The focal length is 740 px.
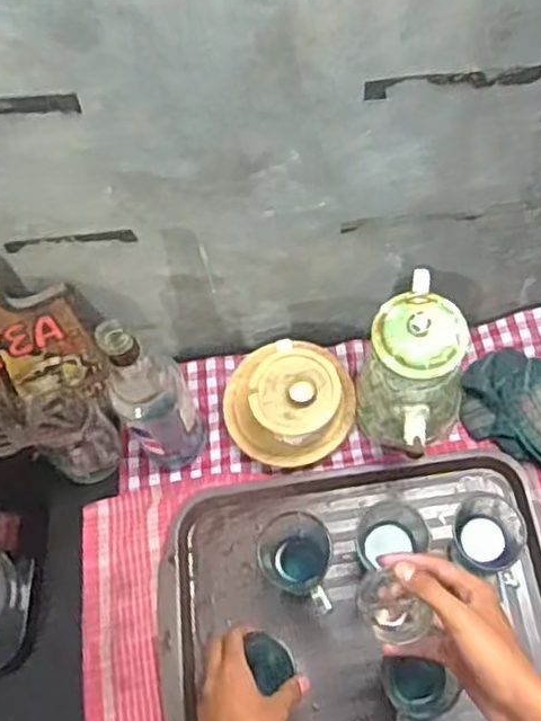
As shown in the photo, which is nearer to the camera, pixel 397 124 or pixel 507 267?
pixel 397 124

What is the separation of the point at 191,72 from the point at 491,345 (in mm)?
540

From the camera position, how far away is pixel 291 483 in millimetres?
872

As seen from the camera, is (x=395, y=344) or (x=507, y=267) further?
(x=507, y=267)

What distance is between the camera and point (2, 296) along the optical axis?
2.541ft

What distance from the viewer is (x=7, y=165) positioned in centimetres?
63.4

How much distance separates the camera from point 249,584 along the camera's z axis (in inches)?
33.06

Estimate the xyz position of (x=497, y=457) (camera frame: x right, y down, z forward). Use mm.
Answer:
(264, 111, 844)

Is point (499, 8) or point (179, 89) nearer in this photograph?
point (499, 8)

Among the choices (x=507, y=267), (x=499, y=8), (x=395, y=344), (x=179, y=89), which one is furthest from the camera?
(x=507, y=267)

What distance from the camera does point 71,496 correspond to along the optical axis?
90.1cm

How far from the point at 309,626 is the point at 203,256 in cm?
40.7

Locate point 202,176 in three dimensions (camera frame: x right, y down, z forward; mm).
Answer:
(-60, -168, 666)

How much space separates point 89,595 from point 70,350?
26.9 centimetres

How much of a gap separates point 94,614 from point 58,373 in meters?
0.27

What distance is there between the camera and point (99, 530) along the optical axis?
884mm

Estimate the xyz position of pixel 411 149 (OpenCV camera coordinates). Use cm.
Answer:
(12.8, -19.1, 64.2)

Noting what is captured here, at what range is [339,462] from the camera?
2.899 ft

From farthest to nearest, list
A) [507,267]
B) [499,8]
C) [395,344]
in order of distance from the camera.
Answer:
1. [507,267]
2. [395,344]
3. [499,8]

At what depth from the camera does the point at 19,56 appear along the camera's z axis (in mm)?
530

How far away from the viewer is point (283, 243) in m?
0.76

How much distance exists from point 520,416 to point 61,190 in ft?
1.83

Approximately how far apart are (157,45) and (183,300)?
0.38 metres
